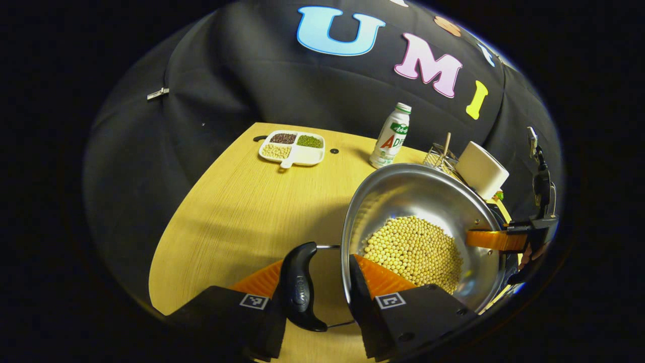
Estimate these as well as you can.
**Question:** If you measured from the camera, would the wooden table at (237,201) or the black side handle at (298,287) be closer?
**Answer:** black side handle

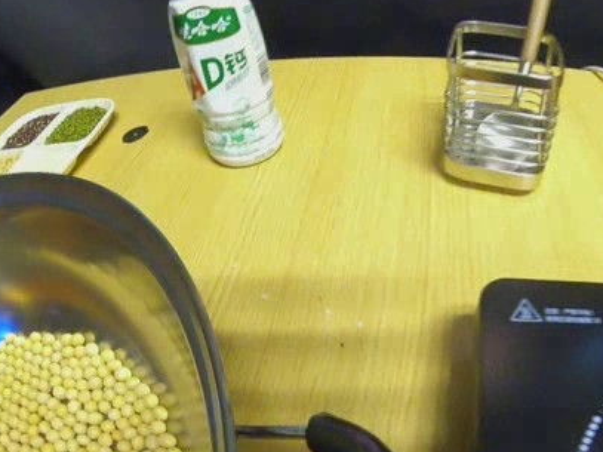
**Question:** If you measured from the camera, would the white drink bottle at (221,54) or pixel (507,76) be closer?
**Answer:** pixel (507,76)

